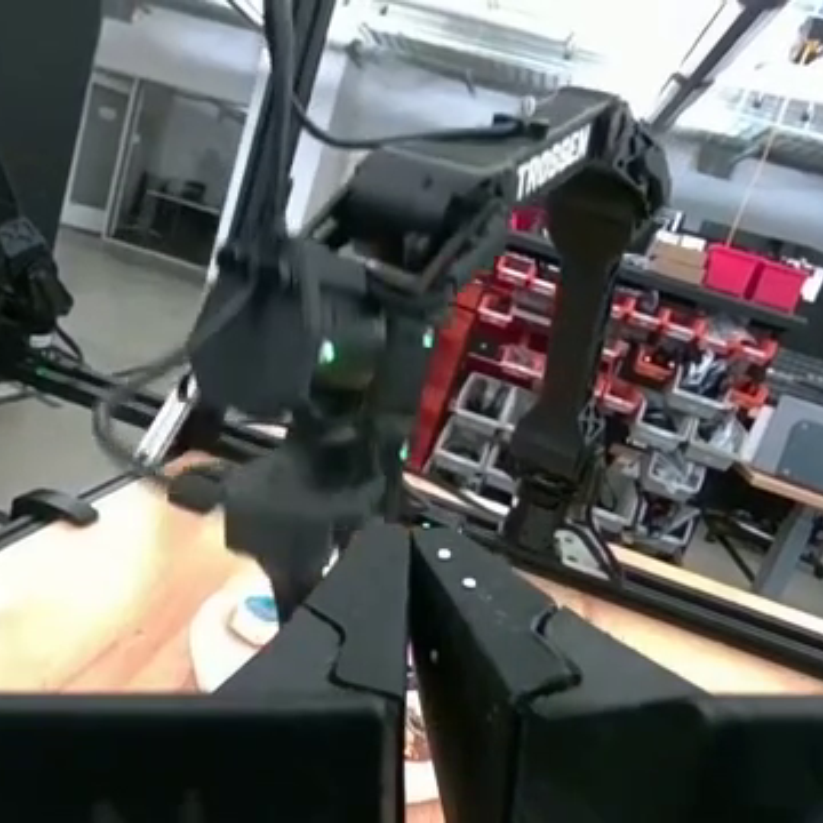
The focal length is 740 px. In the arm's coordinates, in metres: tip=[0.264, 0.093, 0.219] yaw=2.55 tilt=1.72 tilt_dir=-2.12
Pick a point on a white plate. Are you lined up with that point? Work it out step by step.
White plate: pixel (220, 650)
Where the gripper would land if lowered straight down: below the picture
Error right in the picture ≈ -0.027 m
Error up in the picture ≈ 0.295 m
Picture right, in the arm's axes = (cos(yaw), sin(yaw)) = (cos(2.55), sin(2.55)) = (-0.830, 0.558)
Picture up, in the arm's axes = (-sin(yaw), cos(yaw)) = (-0.558, -0.830)
Move = error right × picture right + error up × picture up = -0.027 × (-0.830, 0.558) + 0.295 × (-0.558, -0.830) = (-0.142, -0.260) m
Goal = tip + move = (0.264, 0.093) + (-0.142, -0.260) = (0.122, -0.167) m
Distance to move = √((-0.142)² + (-0.260)²) = 0.296 m
Lined up (within 0.02 m)? 0.296 ≥ 0.02, so no
